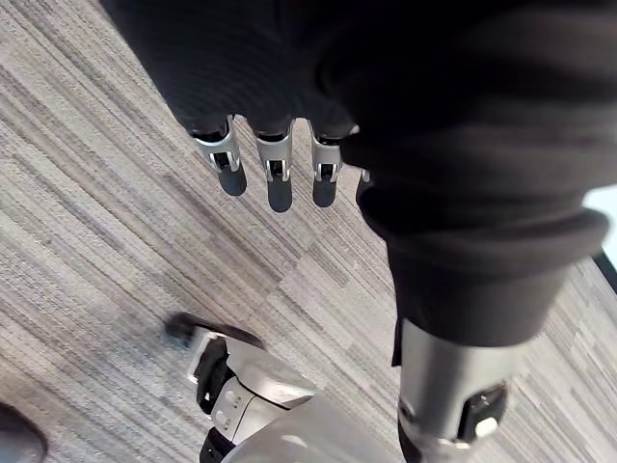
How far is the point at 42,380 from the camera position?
0.472 metres

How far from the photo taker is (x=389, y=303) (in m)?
0.771

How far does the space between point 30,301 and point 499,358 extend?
0.658m

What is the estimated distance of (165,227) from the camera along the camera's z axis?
558 mm

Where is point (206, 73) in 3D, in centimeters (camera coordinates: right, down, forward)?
(-2.8, -4.2, 7.3)

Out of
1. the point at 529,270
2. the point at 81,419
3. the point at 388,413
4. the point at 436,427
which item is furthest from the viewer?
the point at 388,413

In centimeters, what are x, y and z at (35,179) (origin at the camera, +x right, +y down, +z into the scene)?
(-47.5, -10.4, 48.2)

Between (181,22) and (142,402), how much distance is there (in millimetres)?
646

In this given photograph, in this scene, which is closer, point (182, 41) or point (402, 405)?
point (182, 41)

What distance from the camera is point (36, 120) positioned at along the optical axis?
48.6cm

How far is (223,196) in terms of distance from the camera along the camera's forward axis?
0.605m

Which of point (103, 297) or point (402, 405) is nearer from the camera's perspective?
point (402, 405)

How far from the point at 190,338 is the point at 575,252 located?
2.021 feet

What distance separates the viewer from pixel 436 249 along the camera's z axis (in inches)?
2.47

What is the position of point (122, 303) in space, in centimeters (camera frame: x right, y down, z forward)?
(-35.2, 11.3, 52.4)

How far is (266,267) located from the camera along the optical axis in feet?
2.076

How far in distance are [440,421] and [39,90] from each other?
0.727 m

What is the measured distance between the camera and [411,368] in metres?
0.092

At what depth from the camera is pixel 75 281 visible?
0.499m

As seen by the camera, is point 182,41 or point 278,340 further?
point 278,340

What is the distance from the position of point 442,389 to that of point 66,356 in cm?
63.0

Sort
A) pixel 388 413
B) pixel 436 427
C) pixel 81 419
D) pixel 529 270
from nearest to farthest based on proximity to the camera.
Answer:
1. pixel 529 270
2. pixel 436 427
3. pixel 81 419
4. pixel 388 413

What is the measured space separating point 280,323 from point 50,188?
485 millimetres
